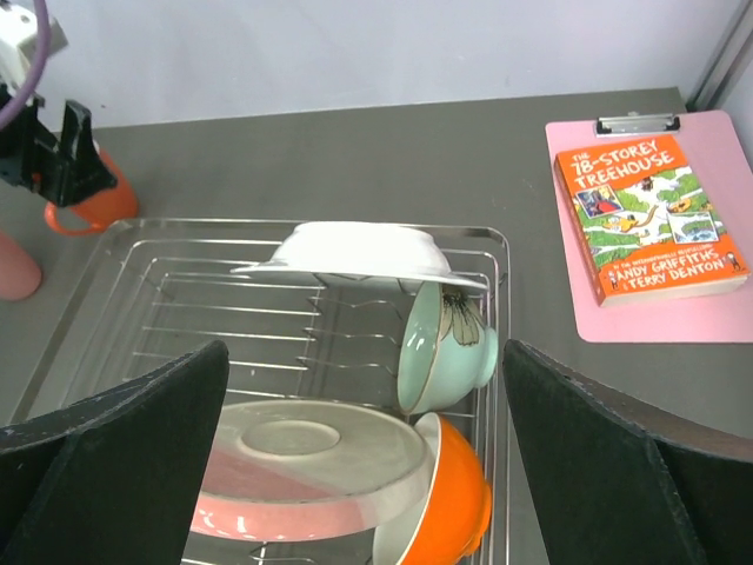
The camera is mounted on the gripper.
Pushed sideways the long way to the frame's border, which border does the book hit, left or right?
left
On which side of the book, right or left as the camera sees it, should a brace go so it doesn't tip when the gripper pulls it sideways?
left
